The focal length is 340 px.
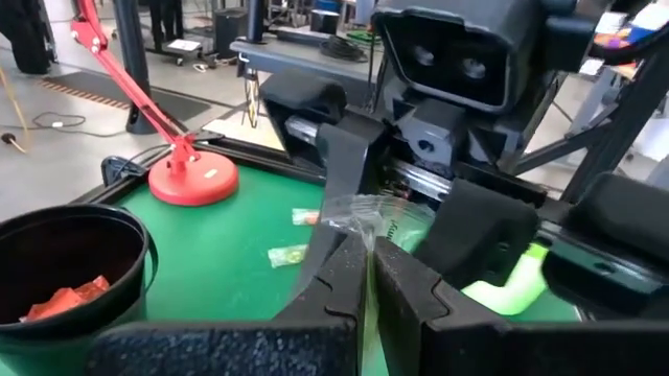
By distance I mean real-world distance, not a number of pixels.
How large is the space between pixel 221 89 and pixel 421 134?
368.1cm

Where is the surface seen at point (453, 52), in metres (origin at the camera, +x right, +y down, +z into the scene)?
(0.039, -0.047, 0.114)

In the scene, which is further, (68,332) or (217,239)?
(217,239)

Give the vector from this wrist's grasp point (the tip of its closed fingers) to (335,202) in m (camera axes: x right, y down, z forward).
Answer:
(-0.011, -0.015, 0.032)

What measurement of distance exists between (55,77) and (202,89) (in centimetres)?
125.1

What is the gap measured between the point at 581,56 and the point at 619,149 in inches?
20.67

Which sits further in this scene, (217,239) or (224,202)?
(224,202)

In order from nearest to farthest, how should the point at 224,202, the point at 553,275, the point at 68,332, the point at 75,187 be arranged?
the point at 553,275 → the point at 68,332 → the point at 224,202 → the point at 75,187

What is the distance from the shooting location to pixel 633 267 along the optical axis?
0.11 meters

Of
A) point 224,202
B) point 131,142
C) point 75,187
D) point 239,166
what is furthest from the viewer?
point 131,142

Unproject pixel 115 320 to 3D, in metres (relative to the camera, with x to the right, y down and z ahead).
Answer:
(-0.190, 0.110, 0.286)

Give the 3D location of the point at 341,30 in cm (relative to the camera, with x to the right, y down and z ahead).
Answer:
(1.4, -56.6, 118.7)

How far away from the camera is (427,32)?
11.2 cm

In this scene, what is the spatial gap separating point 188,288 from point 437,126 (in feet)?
1.28

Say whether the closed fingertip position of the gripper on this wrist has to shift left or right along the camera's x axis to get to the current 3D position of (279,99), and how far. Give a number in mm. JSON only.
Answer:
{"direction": "left", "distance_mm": 38}

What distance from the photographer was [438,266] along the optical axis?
117mm

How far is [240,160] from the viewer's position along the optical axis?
679 mm

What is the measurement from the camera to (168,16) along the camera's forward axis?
13.021 feet

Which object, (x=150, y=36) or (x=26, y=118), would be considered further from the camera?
(x=150, y=36)

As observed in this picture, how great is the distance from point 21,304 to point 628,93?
0.77 m

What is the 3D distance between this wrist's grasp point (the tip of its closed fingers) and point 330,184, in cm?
4.5

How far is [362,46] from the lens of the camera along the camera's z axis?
1.04 meters

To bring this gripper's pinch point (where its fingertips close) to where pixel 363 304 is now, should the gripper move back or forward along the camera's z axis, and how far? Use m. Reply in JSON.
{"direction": "back", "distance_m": 0.036}

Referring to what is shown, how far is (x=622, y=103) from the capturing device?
46.9 centimetres

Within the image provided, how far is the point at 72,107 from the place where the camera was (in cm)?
265.2

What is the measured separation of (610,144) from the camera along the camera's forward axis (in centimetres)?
49.8

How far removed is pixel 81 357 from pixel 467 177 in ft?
1.14
